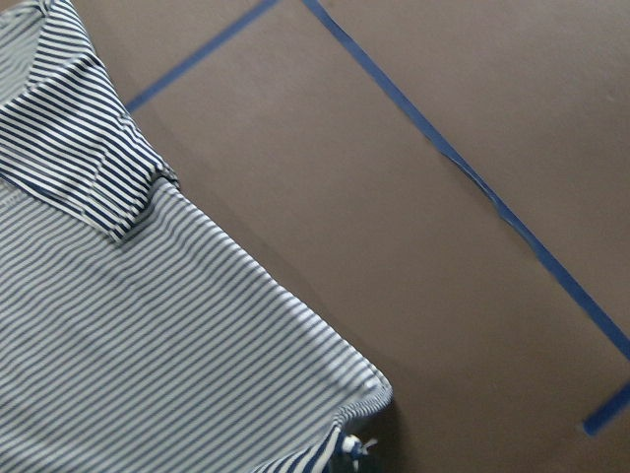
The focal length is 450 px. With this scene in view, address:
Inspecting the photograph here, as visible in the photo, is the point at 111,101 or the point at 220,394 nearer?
the point at 220,394

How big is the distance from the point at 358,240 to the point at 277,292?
0.07m

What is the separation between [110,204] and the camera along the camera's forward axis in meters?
0.34

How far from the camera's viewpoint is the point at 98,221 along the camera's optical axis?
1.120 ft

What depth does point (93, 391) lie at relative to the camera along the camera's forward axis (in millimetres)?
317

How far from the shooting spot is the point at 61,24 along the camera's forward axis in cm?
38.2

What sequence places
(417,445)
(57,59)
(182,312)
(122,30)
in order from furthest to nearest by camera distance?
1. (122,30)
2. (57,59)
3. (182,312)
4. (417,445)

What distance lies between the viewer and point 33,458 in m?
0.31

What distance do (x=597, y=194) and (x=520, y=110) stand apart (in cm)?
8.3

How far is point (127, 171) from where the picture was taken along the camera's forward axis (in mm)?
341

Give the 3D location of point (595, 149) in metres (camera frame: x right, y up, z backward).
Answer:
(0.205, 0.063, -0.334)

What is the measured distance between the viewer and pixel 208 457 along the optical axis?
30.1 centimetres

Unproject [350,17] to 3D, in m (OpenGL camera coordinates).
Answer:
(0.029, 0.181, -0.377)

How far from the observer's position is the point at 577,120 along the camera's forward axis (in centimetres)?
34.0

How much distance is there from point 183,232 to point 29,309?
0.430ft

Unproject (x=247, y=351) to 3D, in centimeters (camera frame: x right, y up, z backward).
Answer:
(-4.7, -8.0, -31.3)

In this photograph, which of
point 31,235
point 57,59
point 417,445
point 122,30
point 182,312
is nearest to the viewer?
point 417,445

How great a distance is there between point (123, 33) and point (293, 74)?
0.517ft

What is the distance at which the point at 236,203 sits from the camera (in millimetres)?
351

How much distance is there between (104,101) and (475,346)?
33.7cm

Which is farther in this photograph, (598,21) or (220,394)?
(598,21)

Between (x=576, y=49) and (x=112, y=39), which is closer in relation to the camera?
(x=576, y=49)

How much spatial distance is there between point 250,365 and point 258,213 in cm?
11.2
